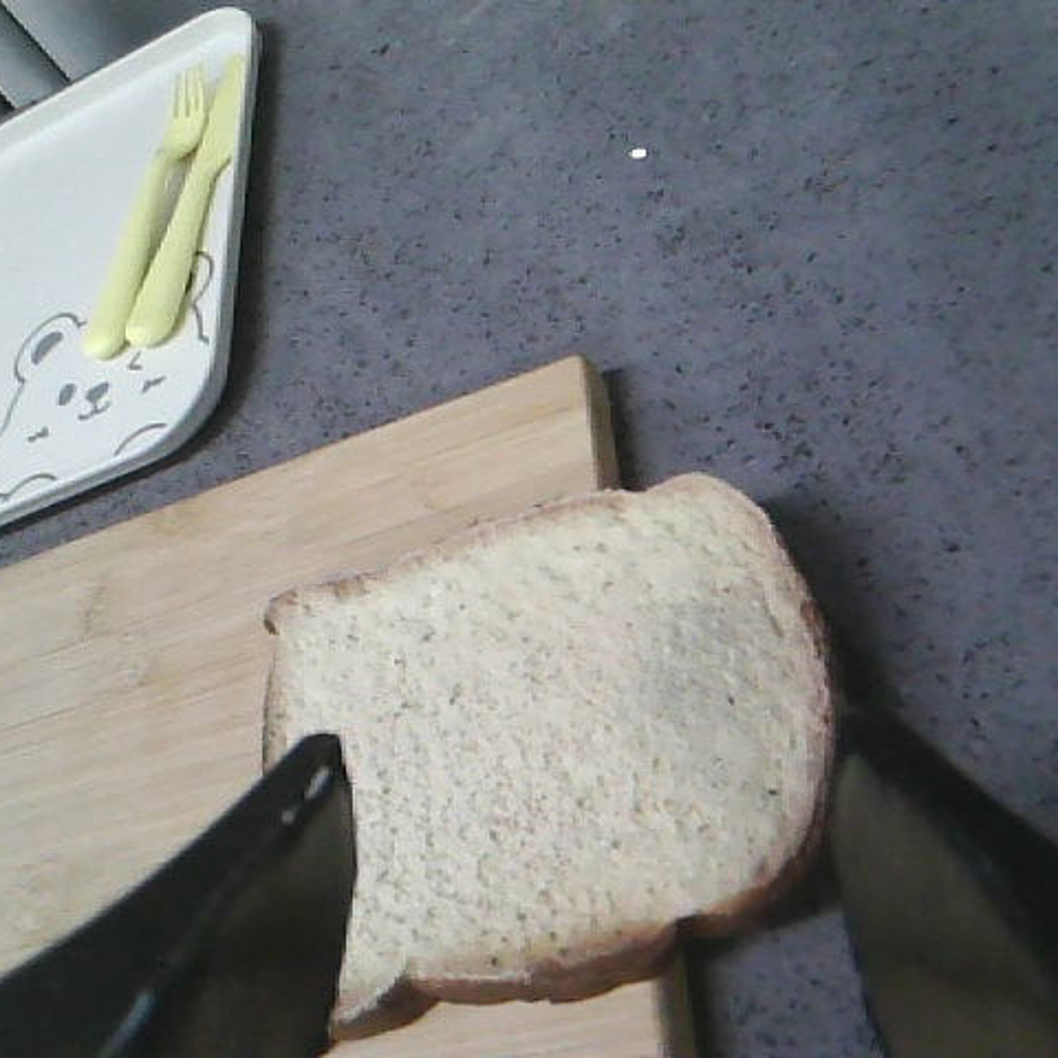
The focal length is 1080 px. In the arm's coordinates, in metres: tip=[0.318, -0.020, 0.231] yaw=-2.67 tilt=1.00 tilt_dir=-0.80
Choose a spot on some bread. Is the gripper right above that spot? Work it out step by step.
Bread: at (574, 699)
Spot straight below the gripper: (881, 989)
Error right in the picture ≈ -0.050 m
Error up in the picture ≈ 0.057 m
Picture right, in the arm's axes = (cos(yaw), sin(yaw)) = (cos(-2.67), sin(-2.67)) = (-0.891, -0.454)
Picture up, in the arm's axes = (-sin(yaw), cos(yaw)) = (0.454, -0.891)
Move = error right × picture right + error up × picture up = -0.050 × (-0.891, -0.454) + 0.057 × (0.454, -0.891) = (0.070, -0.028) m
New position = tip + move = (0.318, -0.020) + (0.070, -0.028) = (0.388, -0.048) m
Distance to move = √(0.070² + (-0.028)²) = 0.075 m
Lined up (within 0.02 m)? 0.075 ≥ 0.02, so no
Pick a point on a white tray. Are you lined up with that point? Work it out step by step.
White tray: at (1, 419)
Spot straight below the gripper: (881, 989)
Error right in the picture ≈ -0.320 m
Error up in the picture ≈ 0.240 m
Picture right, in the arm's axes = (cos(yaw), sin(yaw)) = (cos(-2.67), sin(-2.67)) = (-0.891, -0.454)
Picture up, in the arm's axes = (-sin(yaw), cos(yaw)) = (0.454, -0.891)
Move = error right × picture right + error up × picture up = -0.320 × (-0.891, -0.454) + 0.240 × (0.454, -0.891) = (0.394, -0.069) m
New position = tip + move = (0.318, -0.020) + (0.394, -0.069) = (0.712, -0.089) m
Distance to move = √(0.394² + (-0.069)²) = 0.400 m
Lined up (within 0.02 m)? 0.400 ≥ 0.02, so no
